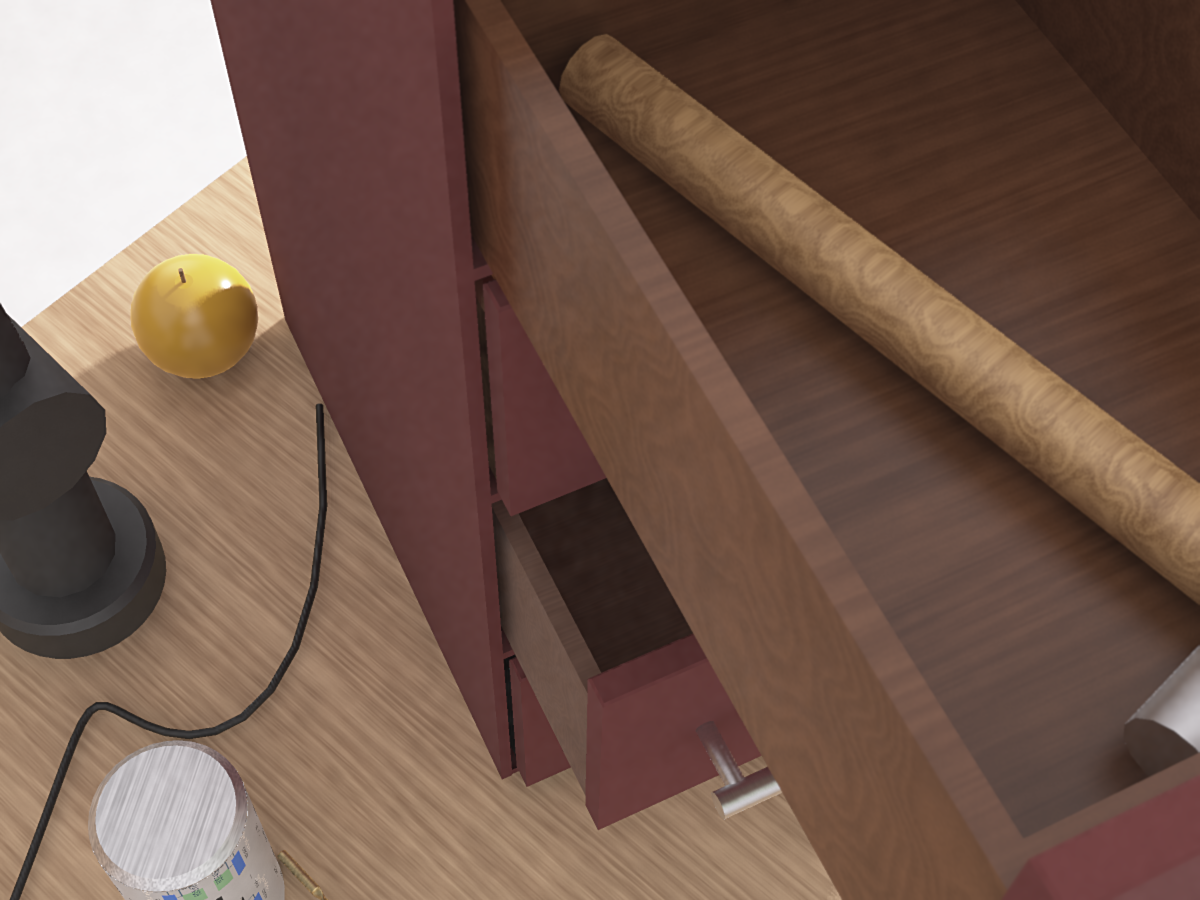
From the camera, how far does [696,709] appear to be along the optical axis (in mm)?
645

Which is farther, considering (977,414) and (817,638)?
(977,414)

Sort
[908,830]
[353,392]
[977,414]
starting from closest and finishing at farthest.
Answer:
[908,830], [977,414], [353,392]

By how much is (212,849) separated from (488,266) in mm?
320

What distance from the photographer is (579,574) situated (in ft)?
2.52

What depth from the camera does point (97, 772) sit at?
865 millimetres

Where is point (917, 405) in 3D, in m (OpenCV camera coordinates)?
(0.090, -0.013, 0.495)

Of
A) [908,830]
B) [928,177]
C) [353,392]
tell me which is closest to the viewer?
[908,830]

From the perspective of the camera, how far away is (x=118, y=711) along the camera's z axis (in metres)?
0.88

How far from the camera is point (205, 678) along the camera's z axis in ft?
2.93

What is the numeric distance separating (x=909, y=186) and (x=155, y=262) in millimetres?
612

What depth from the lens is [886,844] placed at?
375mm

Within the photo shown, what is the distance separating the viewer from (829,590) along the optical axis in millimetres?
352

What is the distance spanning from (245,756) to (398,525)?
13.8 cm

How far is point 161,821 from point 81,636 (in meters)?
0.18

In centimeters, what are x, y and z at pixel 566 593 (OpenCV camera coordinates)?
(-1.5, 6.3, 76.2)

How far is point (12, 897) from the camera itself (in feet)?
2.71

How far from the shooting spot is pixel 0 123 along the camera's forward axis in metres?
2.28

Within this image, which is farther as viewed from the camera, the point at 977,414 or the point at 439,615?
the point at 439,615

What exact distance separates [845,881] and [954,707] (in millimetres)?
58

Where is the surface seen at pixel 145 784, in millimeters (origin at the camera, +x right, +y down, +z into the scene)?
(-191, 141, 735)

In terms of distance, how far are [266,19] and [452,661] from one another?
1.127 feet

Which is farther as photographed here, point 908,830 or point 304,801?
point 304,801
